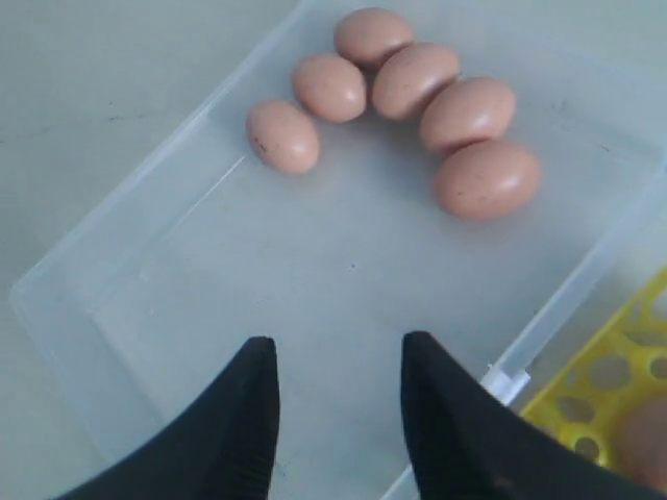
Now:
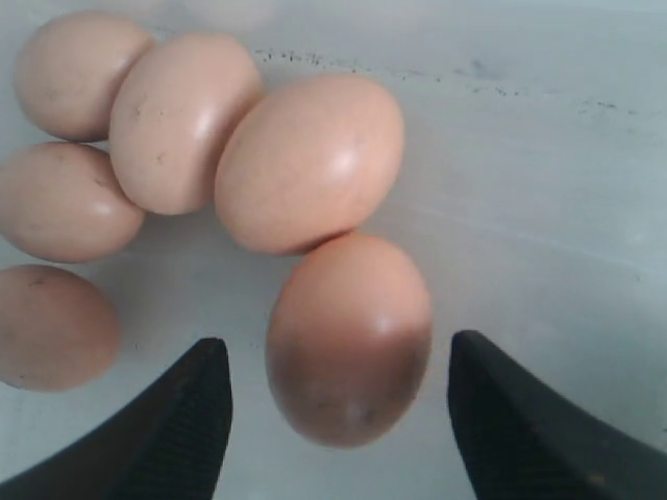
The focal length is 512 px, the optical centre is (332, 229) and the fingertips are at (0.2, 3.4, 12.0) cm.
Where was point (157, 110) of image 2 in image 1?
[418, 64]
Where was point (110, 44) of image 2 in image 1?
[397, 33]
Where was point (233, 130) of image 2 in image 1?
[441, 91]
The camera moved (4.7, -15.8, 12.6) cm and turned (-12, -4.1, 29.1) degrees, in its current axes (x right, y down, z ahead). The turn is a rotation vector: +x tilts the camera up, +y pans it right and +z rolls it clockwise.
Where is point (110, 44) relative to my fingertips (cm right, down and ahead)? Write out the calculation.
Same point in image 1: (397, 33)
Lens distortion: small
Without the rotation = (397, 33) rotated by (12, 4.1, -29.1) degrees = (297, -118)
Shift in x = 297 - 110 = 187 px
Pixels from centre = 297 - 332 = -35 px
Depth = (focal length × move right - pixels from centre × move ahead) / shift = (512 × 4.7 - (-35) × 12.6) / 187 = (2406.4 - (-441)) / 187 = 2847.4 / 187 = 15.2 cm
Right of the camera = (x - centre x) × depth / focal length = (110 - 332) × 15.2 / 512 = -6.6 cm
Down from the camera = (y - centre y) × depth / focal length = (44 - 229) × 15.2 / 512 = -5.5 cm
From the fingertips = (right, down, depth) - fingertips = (-6.6, -5.5, 15.2) - (0.2, 3.4, 12.0) = (-6.8, -8.9, 3.2) cm
Between the fingers? no
